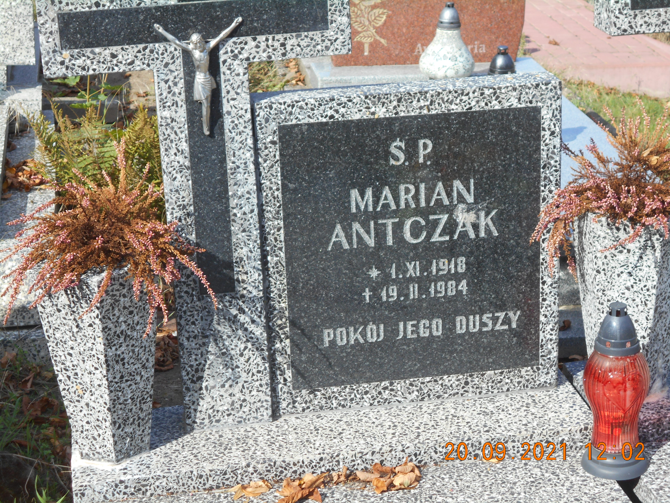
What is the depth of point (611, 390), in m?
2.096
